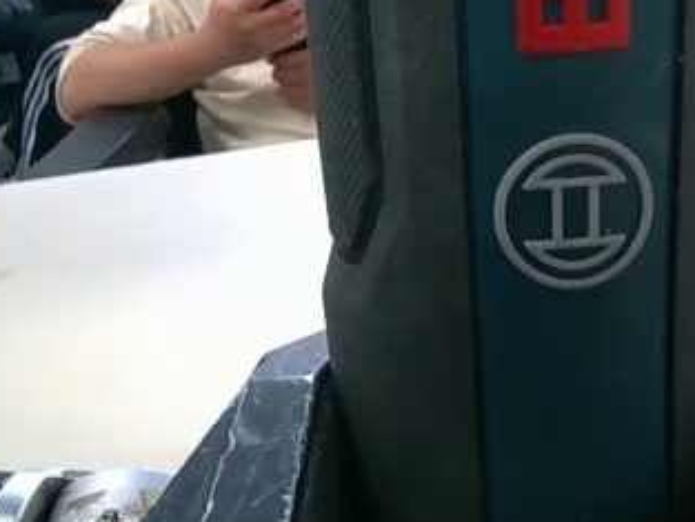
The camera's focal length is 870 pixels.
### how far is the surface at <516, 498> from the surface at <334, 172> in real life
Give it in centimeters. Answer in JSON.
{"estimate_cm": 3}

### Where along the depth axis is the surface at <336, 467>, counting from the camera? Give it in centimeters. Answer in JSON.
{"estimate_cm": 8}

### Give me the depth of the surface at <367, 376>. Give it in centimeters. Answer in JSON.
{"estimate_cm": 7}

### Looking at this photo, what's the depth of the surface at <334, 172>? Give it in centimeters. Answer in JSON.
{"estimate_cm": 7}

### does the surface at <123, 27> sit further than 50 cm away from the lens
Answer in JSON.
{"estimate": true}

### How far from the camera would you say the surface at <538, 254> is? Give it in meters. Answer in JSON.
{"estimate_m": 0.06}

